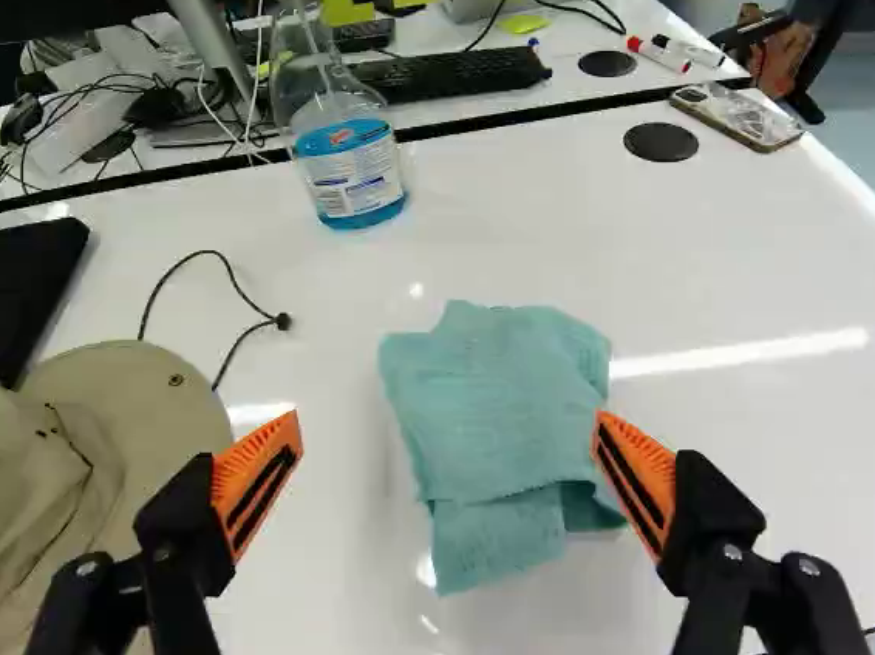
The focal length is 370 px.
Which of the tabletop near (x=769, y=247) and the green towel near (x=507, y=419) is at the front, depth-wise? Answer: The green towel.
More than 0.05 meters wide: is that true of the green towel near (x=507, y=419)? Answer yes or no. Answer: Yes.
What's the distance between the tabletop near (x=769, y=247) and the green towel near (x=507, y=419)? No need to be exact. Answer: 0.35 meters.
